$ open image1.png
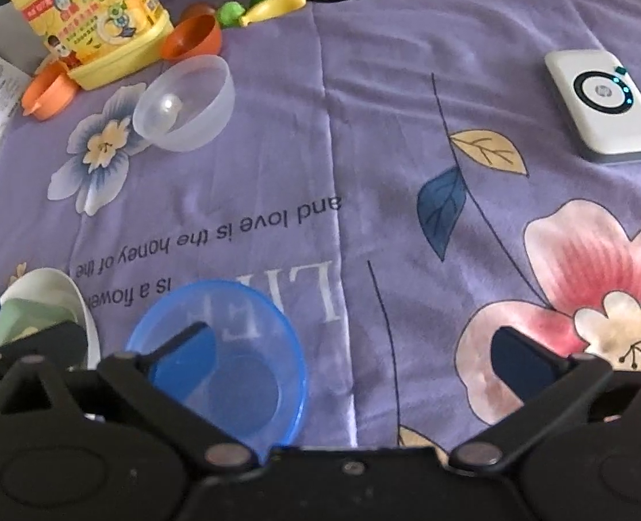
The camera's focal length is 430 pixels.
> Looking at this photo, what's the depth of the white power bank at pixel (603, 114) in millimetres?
approx. 214 mm
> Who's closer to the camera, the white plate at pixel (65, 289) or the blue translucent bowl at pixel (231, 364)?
the blue translucent bowl
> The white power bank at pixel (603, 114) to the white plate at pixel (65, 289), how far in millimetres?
approx. 402 mm
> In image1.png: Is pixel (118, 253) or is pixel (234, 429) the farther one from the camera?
pixel (118, 253)
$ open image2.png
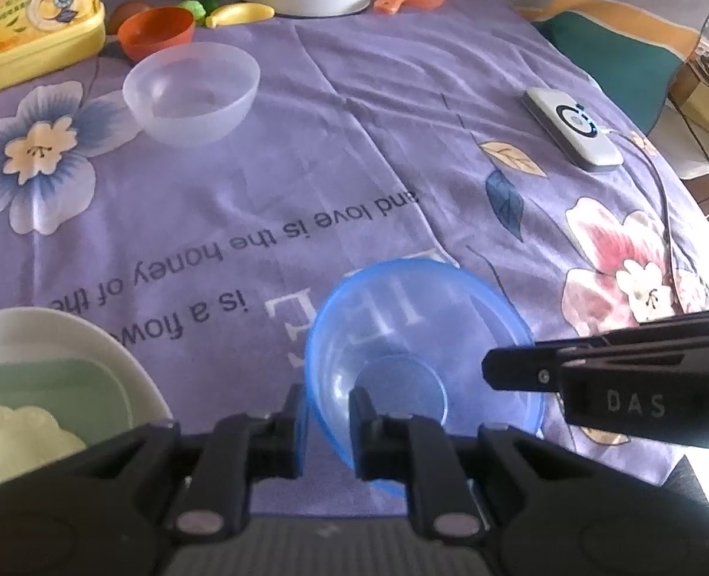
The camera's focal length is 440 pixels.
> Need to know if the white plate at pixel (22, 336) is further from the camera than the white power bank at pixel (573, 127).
no
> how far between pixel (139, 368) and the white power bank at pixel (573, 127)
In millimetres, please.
approx. 368 mm
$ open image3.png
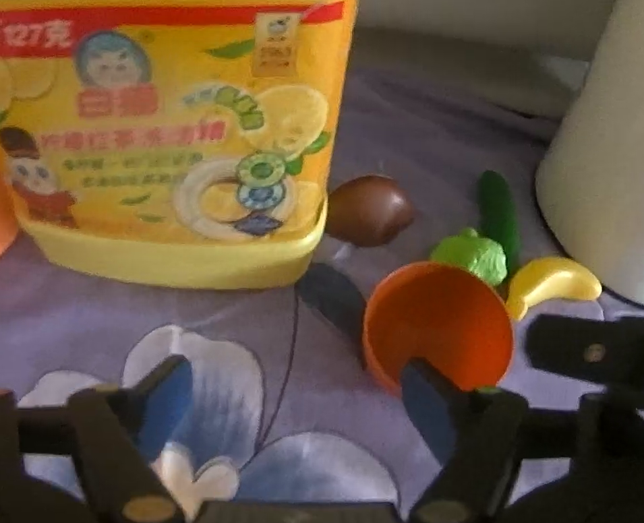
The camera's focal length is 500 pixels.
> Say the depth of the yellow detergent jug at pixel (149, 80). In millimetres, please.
approx. 140 mm
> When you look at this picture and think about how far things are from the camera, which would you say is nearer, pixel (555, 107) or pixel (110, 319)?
pixel (110, 319)
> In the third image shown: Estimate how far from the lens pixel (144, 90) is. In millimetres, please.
approx. 144 mm
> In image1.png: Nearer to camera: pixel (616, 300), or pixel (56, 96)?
pixel (616, 300)
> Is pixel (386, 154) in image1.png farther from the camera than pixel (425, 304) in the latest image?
yes
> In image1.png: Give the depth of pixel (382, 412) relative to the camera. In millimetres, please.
approx. 205 mm
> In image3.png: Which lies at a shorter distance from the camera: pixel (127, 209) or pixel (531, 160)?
pixel (127, 209)
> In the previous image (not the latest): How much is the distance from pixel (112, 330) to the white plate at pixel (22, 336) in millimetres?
approx. 50 mm
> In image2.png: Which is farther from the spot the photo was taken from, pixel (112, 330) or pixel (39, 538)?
pixel (112, 330)
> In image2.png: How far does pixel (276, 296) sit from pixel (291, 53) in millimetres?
approx. 236 mm
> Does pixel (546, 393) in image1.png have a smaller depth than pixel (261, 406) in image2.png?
yes
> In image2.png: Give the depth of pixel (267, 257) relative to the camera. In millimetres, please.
approx. 235 mm
